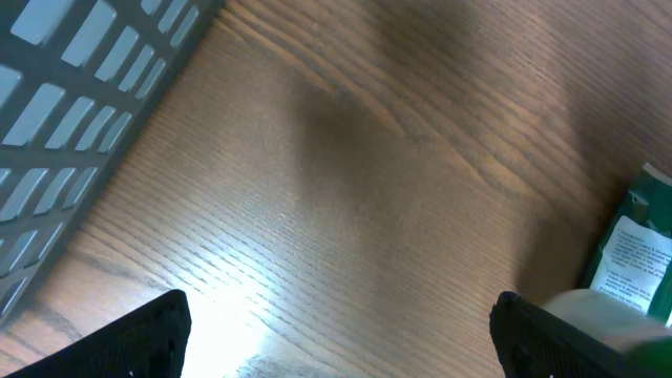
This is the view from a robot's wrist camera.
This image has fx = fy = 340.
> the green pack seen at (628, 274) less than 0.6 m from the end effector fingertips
Yes
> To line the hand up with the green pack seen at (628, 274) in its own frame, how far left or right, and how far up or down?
0.230 m to the right; 0.106 m down
